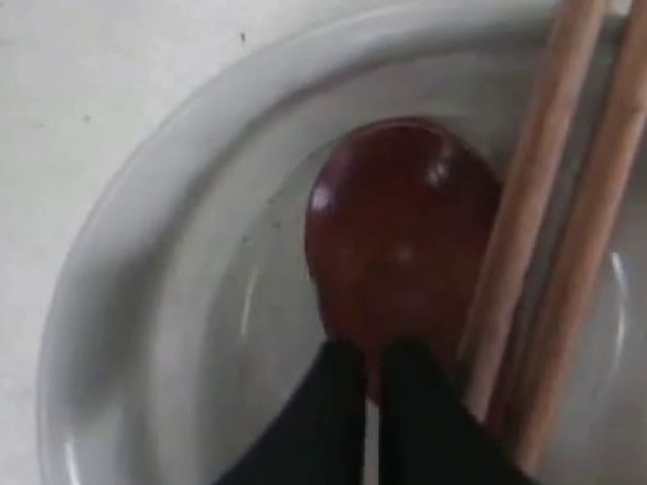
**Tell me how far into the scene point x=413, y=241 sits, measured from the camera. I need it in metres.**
about 0.150 metres

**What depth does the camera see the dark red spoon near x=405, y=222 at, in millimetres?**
about 150 millimetres

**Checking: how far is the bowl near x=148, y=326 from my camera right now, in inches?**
about 6.2 inches

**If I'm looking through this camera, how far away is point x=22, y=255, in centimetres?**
about 18.2 centimetres

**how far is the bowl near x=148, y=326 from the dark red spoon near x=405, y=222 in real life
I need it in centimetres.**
about 5.1 centimetres

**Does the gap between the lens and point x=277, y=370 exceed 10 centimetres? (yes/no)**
yes

